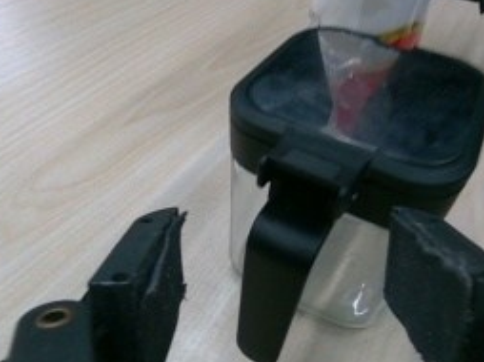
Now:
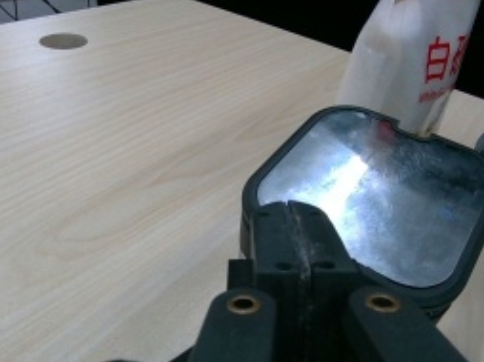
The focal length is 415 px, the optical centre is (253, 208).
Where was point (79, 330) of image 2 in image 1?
[72, 277]
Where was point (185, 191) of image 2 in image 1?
[163, 126]
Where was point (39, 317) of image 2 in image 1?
[27, 269]
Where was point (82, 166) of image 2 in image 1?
[49, 114]
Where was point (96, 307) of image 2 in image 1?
[86, 253]
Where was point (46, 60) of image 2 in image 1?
out of view
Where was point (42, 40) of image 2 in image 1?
out of view
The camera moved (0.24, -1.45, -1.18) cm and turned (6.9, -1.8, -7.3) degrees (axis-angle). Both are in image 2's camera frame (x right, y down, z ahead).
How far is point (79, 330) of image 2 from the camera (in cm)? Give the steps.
Match in image 1: (72, 277)
Lens distortion: small
Without the rotation = (72, 277) rotated by (-6.9, 1.8, 7.3) degrees = (73, 305)
Shift in y = 305 − 330 = -25 px
Pixels from centre = 305 − 208 = 97 px
Depth = (focal length × move down − pixels from centre × move ahead) ÷ shift = (415 × (-1.45) − 97 × (-1.18)) ÷ (-25) = (-601.75 − (-114.46)) ÷ (-25) = -487.29 ÷ (-25) = 19.5 cm
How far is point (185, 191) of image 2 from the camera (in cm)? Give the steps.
Match in image 1: (163, 126)
Lens distortion: small
Without the rotation = (163, 126) rotated by (-6.9, 1.8, 7.3) degrees = (186, 168)
Shift in y = 168 − 191 = -23 px
Pixels from centre = 168 − 208 = -40 px
Depth = (focal length × move down − pixels from centre × move ahead) ÷ shift = (415 × (-1.45) − (-40) × (-1.18)) ÷ (-23) = (-601.75 − 47.2) ÷ (-23) = -648.95 ÷ (-23) = 28.2 cm
